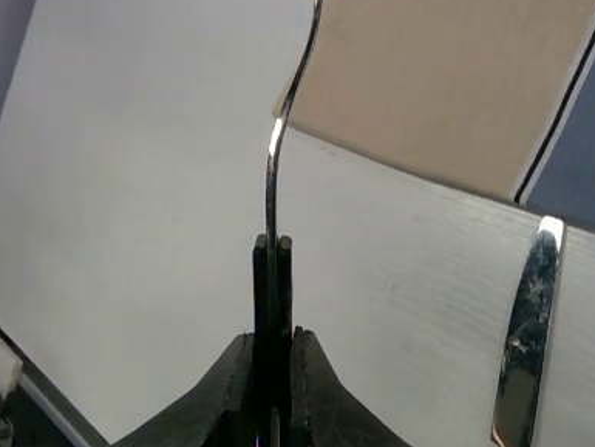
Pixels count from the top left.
how far is the spot at pixel 428,308 from the spot at pixel 574,421 in real life
Report lengths in millimetres. Return JSON.

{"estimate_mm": 78}

Next, the distance between the spot at pixel 390,14 and the spot at pixel 116,324. Report lengths in millimetres. Return JSON.

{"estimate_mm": 263}

The spot at pixel 390,14 — depth, in millimetres? Return JSON.

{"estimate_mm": 318}

How much greater is the camera distance to the spot at pixel 116,324 than to the spot at pixel 425,406, in millimetres? Return JSON.

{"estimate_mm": 138}

